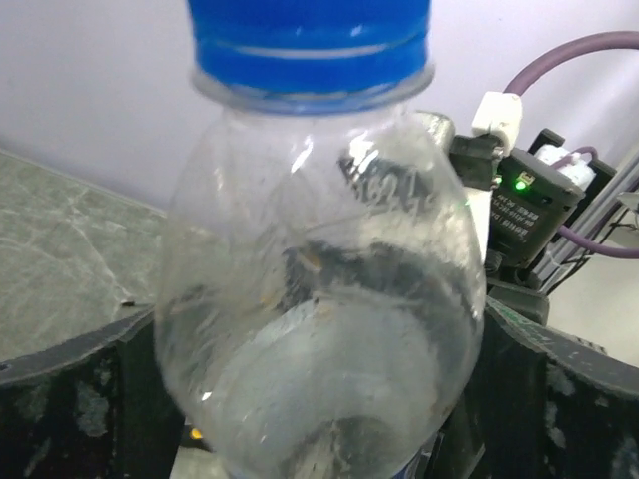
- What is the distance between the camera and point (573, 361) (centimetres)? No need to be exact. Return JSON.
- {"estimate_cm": 8}
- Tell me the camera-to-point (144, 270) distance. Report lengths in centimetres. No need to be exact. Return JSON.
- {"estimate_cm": 64}
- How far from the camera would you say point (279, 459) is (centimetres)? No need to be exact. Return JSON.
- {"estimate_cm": 10}
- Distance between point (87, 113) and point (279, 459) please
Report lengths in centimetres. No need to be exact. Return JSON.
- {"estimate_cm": 77}
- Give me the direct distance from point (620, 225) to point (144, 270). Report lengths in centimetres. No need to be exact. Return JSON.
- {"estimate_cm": 77}
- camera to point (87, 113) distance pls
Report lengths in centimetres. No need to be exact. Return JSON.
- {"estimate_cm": 72}
